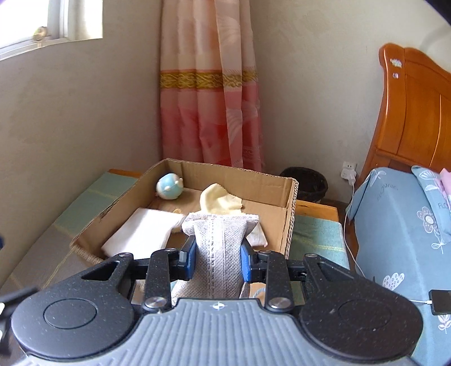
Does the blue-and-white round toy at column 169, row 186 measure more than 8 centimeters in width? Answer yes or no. No.
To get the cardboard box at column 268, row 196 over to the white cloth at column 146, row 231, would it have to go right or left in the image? Left.
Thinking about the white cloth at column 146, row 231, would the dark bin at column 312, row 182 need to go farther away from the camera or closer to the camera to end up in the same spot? Closer.
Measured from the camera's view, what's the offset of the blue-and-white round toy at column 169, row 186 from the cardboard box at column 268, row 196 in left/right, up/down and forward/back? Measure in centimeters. Left 17.5 centimeters, then up 1.8 centimeters, then back 1.1 centimeters.
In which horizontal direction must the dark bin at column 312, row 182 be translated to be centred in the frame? Left.
